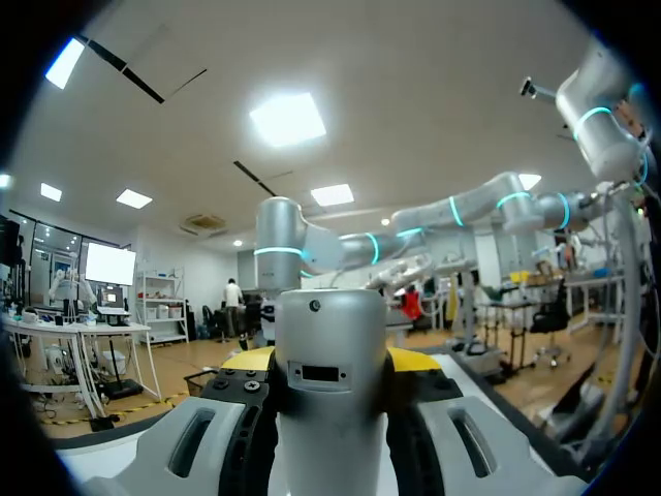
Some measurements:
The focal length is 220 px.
### What distance separates the point at (x=189, y=105) from the camera? Answer in a sentence.
The depth is 1.3 m.

### How far back from the lens is the point at (x=311, y=105)? Tell me briefly.
Close to 1.6 m.

### Depth check: is the point at (x=278, y=269) in front of the point at (x=443, y=104) from the camera's point of view?
Yep

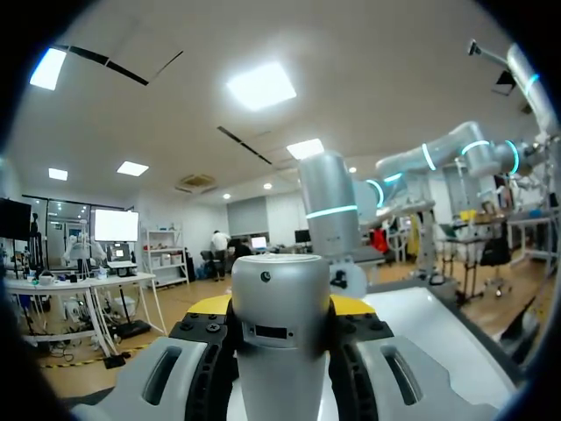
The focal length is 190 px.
### What distance separates the point at (x=287, y=223) from the camera? Answer in a sentence.
The depth is 5.2 m.

### How far back from the lens is the point at (x=424, y=317)? Tell me briefly.
Close to 0.3 m.

### Depth check: is the point at (x=279, y=224) in front of the point at (x=166, y=295) from the camera's point of view?
Nope

